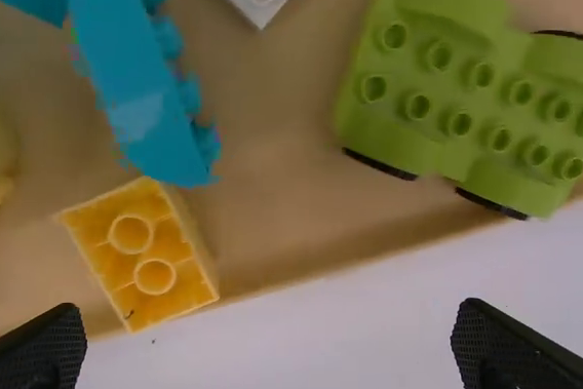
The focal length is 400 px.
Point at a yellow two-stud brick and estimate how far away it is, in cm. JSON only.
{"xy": [146, 251], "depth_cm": 13.1}
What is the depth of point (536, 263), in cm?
18.0
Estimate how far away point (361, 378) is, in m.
0.183
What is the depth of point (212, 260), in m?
0.152
